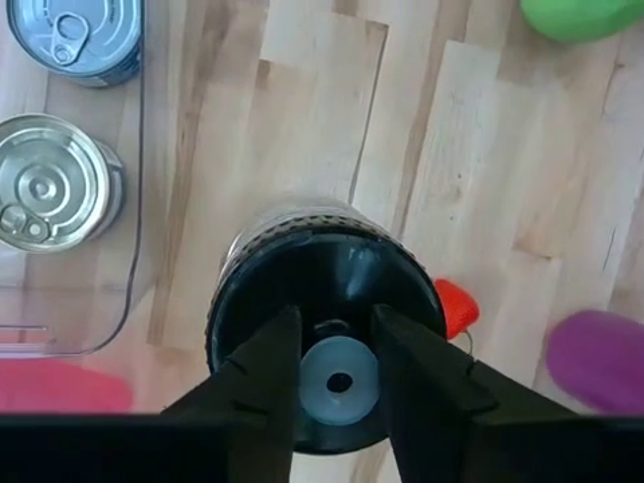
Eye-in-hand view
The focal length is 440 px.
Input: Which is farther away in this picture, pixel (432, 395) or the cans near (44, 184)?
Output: The cans near (44, 184)
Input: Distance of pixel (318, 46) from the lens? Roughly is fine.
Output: 315mm
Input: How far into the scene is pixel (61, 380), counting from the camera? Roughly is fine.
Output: 315mm
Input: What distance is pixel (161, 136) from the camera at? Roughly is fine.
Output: 308mm
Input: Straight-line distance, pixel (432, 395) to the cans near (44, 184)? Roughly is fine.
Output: 277mm
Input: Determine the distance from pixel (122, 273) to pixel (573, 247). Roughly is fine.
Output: 347mm
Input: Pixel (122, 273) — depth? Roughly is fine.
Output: 314mm
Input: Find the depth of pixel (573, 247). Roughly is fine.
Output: 350mm
